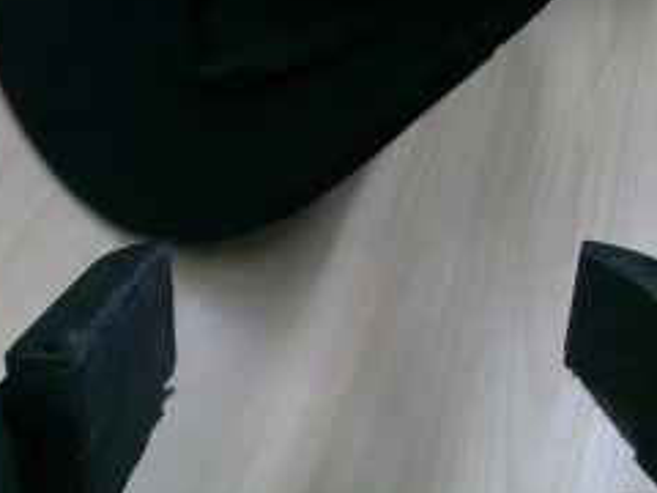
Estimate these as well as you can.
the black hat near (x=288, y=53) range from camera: 0.263 metres
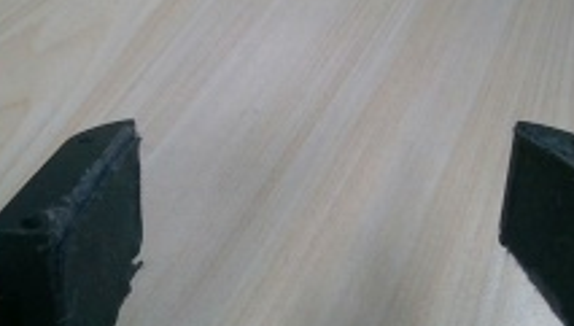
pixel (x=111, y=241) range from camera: 0.087 metres
